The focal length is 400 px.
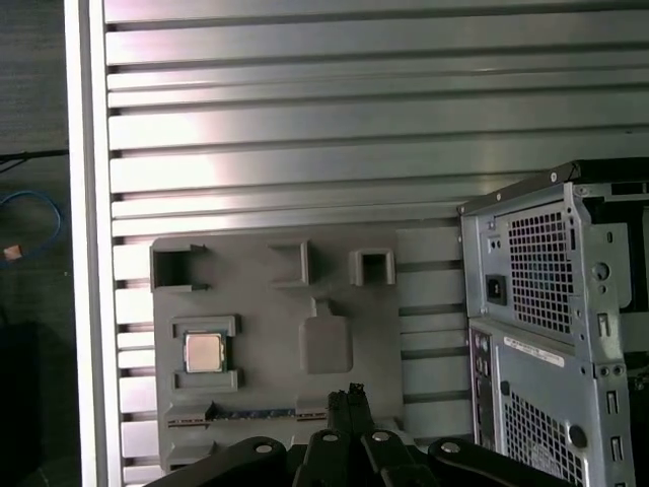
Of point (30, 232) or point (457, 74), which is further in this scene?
point (30, 232)

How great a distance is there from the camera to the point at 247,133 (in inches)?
14.66

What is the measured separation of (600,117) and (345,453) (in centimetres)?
42.2

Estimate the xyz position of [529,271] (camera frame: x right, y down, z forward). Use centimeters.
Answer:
(14.3, 1.6, 27.9)

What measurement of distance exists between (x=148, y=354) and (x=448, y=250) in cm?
29.1

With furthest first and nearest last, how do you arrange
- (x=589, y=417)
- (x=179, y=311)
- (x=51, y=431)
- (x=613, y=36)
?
(x=51, y=431) → (x=613, y=36) → (x=179, y=311) → (x=589, y=417)

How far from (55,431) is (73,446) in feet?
0.23

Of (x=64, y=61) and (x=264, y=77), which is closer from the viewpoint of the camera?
(x=264, y=77)

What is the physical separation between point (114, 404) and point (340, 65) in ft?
1.23

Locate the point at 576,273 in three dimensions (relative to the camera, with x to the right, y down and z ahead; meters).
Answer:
(0.130, 0.013, 0.206)

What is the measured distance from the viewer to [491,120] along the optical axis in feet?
1.24

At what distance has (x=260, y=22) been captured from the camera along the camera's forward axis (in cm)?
37.8

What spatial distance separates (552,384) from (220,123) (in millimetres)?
333

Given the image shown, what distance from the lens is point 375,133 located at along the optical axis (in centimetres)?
37.5

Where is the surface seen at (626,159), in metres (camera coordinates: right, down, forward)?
(0.155, -0.045, 0.203)

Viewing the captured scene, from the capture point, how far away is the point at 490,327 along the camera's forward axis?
1.037 ft

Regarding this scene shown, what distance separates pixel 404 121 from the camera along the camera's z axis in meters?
0.38

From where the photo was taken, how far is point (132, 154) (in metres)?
0.37

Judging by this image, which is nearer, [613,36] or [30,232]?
[613,36]

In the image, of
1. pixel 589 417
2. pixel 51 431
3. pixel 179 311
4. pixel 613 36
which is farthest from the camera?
pixel 51 431

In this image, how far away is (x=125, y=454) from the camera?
1.177 feet

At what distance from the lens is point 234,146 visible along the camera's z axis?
372 mm

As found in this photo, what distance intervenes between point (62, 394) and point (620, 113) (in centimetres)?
146.6
